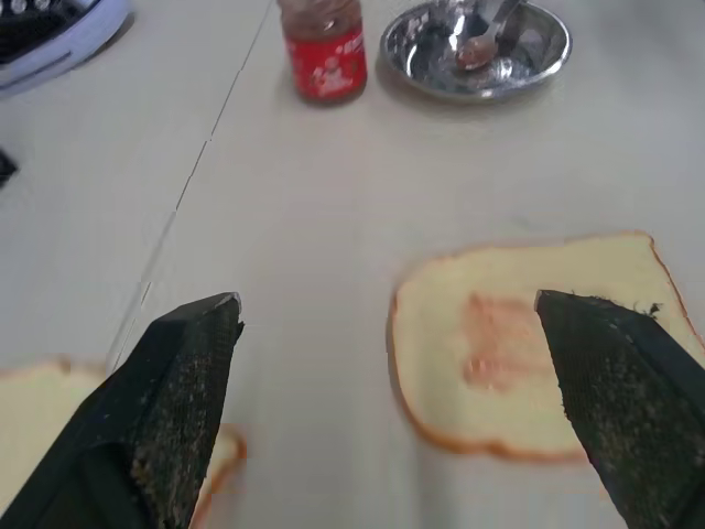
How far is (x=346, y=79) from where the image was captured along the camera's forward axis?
0.31 metres

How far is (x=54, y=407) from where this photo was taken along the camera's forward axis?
21.2 centimetres

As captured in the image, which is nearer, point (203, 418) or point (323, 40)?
point (203, 418)

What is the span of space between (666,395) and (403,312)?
0.16 metres

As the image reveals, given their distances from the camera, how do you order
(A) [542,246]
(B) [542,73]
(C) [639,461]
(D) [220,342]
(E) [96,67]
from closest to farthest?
(C) [639,461] < (D) [220,342] < (A) [542,246] < (B) [542,73] < (E) [96,67]

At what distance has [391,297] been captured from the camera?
234 millimetres

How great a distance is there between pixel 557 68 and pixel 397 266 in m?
0.19

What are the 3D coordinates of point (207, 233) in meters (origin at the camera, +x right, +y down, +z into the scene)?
(-0.092, -0.023, 0.279)

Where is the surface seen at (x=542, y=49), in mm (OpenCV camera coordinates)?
(143, -166, 325)

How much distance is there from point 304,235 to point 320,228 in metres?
0.01

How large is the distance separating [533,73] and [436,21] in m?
0.09

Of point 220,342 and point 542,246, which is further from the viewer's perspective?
point 542,246

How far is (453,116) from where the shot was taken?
31.4cm

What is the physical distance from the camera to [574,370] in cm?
8.6

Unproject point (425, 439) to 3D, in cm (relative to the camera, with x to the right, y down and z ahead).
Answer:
(3.2, 7.5, 19.0)

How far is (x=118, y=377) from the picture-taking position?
0.07 meters

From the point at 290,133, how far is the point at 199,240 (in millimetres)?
108

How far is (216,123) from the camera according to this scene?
343mm

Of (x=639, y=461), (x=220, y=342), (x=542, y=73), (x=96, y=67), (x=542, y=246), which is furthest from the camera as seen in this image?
(x=96, y=67)

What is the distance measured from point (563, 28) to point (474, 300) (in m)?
0.24

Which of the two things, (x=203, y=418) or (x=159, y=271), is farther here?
(x=159, y=271)

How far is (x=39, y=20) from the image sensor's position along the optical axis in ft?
1.28

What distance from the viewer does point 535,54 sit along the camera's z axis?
327 millimetres
